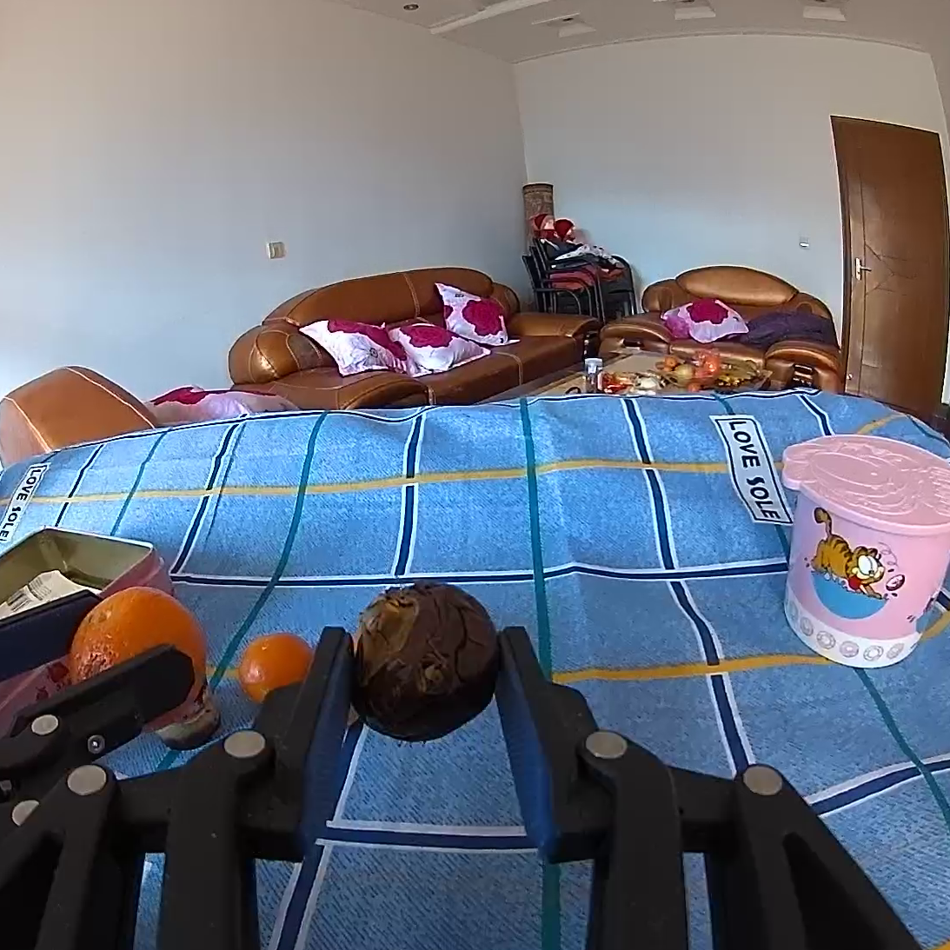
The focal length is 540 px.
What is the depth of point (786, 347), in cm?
234.0
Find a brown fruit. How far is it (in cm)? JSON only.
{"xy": [427, 661], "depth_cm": 10.4}
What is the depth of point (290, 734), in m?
0.080
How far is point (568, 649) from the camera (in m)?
0.230
